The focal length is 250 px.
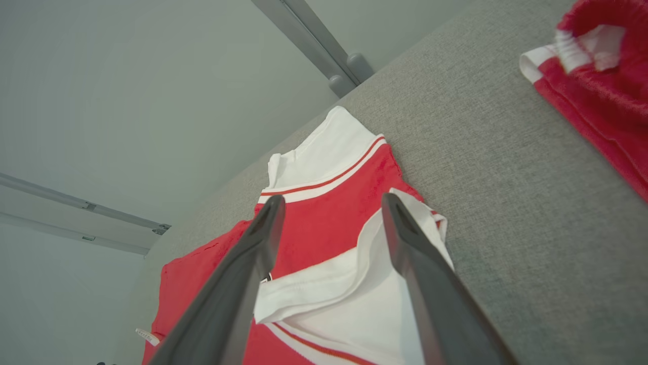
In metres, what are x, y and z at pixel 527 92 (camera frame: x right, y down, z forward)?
(0.125, -0.054, 0.148)

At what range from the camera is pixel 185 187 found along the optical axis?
845mm

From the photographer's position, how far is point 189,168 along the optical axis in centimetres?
76.9

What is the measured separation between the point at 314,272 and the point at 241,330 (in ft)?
0.331

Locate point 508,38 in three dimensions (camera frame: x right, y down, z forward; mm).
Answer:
(135, -104, 176)

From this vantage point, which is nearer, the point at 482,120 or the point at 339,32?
the point at 482,120

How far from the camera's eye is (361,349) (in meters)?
0.134

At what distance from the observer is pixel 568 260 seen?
0.105 m

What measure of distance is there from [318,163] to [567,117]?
183 millimetres

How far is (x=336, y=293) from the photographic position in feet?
0.484

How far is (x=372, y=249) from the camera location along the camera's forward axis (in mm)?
138

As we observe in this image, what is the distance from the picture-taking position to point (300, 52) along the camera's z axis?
519 mm

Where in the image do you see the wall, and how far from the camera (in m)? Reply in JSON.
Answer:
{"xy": [127, 102], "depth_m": 0.578}

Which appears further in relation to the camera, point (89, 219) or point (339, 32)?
point (89, 219)

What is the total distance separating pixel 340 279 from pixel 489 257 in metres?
0.082

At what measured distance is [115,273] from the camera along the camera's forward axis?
2.800 ft

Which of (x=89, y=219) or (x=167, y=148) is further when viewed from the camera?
(x=89, y=219)

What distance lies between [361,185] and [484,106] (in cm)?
9.7

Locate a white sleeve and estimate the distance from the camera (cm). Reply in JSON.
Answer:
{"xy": [364, 304], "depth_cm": 14.5}
